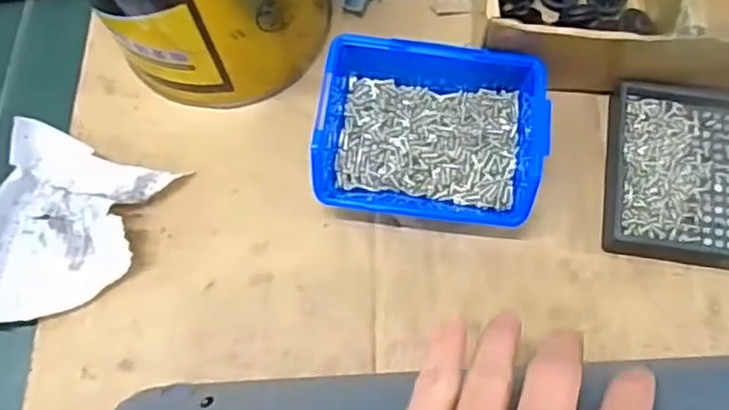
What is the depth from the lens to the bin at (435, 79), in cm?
35.9
